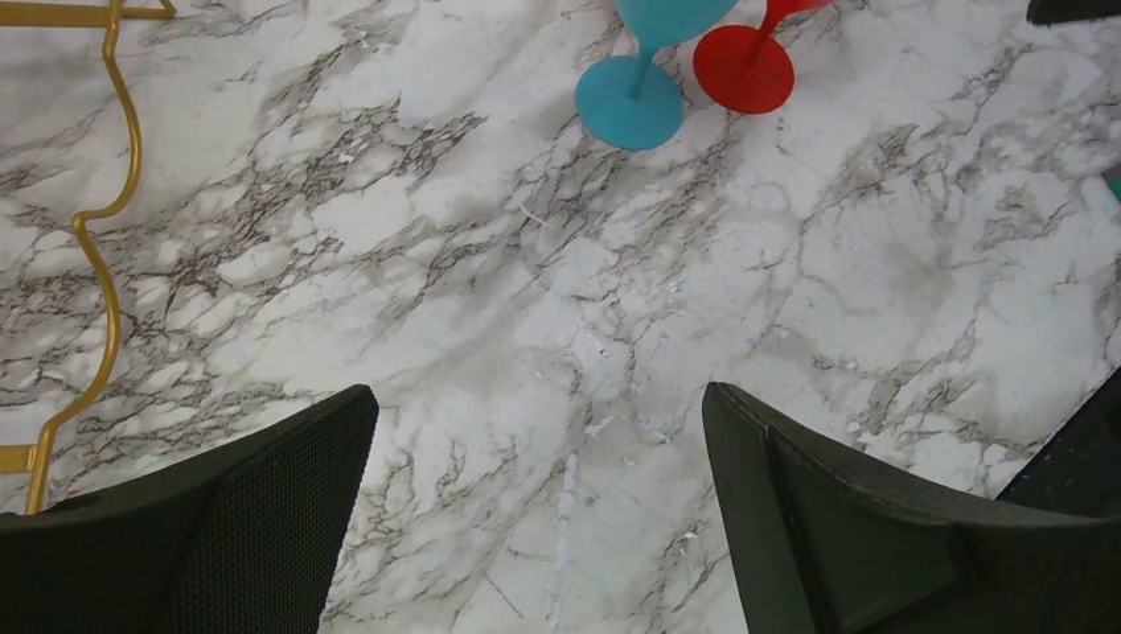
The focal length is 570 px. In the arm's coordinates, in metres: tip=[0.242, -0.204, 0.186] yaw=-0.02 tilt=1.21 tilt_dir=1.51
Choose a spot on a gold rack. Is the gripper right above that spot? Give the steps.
Gold rack: pixel (25, 458)
Where the gripper would land: (513, 463)
Gap right in the picture ≈ -0.210 m
Gap up in the picture ≈ -0.005 m
Picture right, in the arm's axes = (cos(yaw), sin(yaw)) = (cos(-0.02), sin(-0.02)) = (1.000, -0.020)
Picture up, in the arm's axes = (-sin(yaw), cos(yaw)) = (0.020, 1.000)
Move = gap right × picture right + gap up × picture up = -0.210 × (1.000, -0.020) + (-0.005) × (0.020, 1.000) = (-0.210, -0.001) m
Goal = tip + move = (0.242, -0.204) + (-0.210, -0.001) = (0.032, -0.205) m
Distance to move = √((-0.210)² + (-0.001)²) = 0.210 m
Lined up (within 0.02 m)? 0.210 ≥ 0.02, so no
